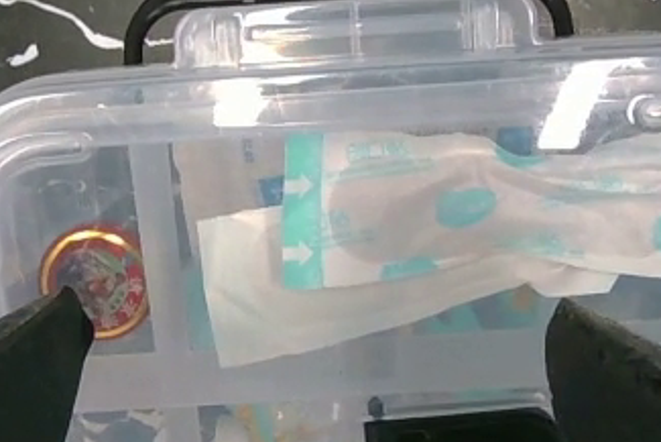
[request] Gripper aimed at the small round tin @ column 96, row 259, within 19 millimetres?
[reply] No.
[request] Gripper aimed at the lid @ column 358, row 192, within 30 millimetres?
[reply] Yes.
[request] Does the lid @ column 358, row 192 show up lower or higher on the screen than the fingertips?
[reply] Higher.
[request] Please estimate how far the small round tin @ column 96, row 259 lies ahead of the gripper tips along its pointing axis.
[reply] About 1.8 centimetres.
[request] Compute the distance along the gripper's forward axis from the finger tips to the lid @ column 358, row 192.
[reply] About 2.4 centimetres.
